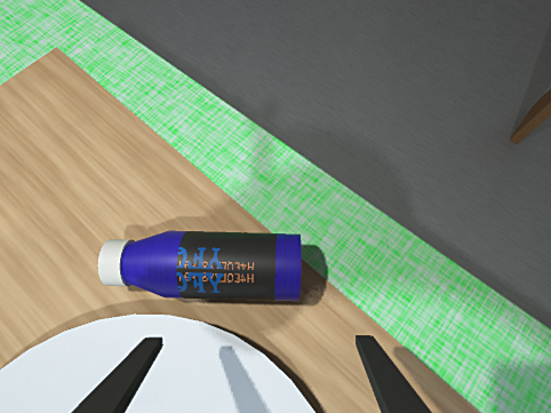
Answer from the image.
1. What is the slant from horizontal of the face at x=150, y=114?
0 degrees
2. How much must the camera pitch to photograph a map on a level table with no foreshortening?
23 degrees
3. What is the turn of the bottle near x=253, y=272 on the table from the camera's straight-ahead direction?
87 degrees
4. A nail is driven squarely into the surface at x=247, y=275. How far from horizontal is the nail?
62 degrees
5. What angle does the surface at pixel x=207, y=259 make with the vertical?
86 degrees
